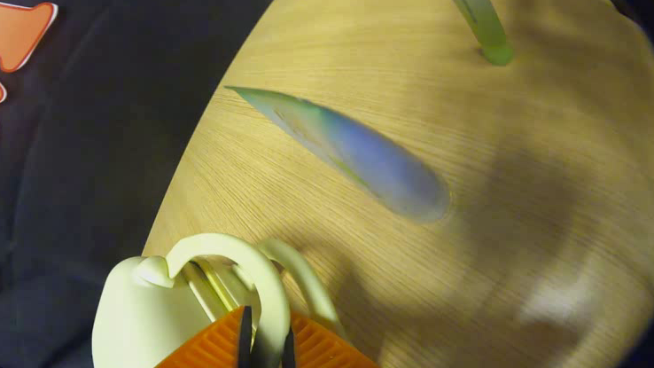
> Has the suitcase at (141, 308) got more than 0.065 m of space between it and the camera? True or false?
true
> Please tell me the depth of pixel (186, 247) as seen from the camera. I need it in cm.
I'd say 16.3 cm.
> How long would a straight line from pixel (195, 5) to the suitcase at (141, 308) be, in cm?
Around 66.2 cm.
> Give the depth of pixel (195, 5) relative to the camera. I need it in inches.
Close to 18.4 in.
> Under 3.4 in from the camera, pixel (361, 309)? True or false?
false
